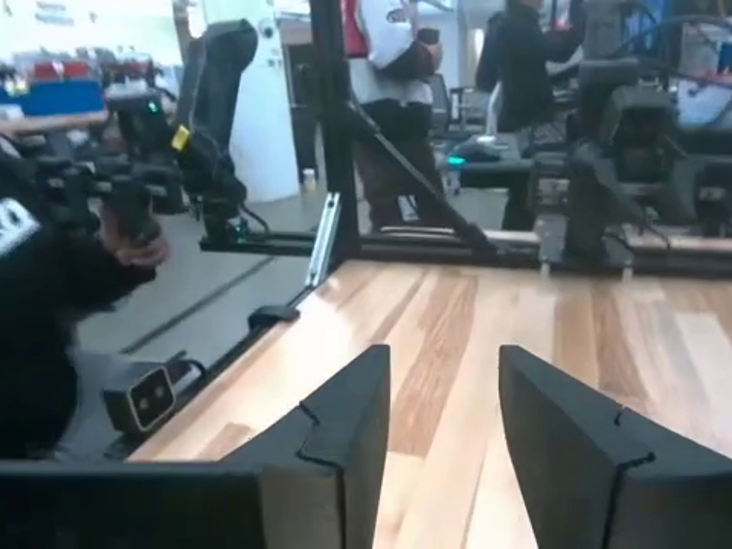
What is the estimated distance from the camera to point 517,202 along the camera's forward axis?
1113 millimetres

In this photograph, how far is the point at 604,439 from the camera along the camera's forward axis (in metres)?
0.063

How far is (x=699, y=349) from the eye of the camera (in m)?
0.476

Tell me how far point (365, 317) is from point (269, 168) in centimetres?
303.4

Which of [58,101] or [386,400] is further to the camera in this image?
[58,101]

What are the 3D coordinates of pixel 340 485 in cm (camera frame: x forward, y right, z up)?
(5.9, -0.3, -2.5)

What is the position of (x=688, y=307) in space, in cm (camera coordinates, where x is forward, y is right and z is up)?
(56.0, 38.3, -3.9)

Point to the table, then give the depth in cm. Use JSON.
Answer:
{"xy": [443, 351], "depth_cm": 51.7}

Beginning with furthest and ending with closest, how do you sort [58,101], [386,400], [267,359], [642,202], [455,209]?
[58,101]
[455,209]
[267,359]
[642,202]
[386,400]

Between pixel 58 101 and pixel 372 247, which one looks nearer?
pixel 372 247

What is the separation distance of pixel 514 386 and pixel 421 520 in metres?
0.269

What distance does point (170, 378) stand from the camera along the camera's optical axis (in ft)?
1.478

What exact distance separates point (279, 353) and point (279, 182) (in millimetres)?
3083

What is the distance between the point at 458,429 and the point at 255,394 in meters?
0.195

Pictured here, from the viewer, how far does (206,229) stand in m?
0.883

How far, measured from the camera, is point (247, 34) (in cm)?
103.5

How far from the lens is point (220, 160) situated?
87.6 cm

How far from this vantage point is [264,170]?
345.3 centimetres
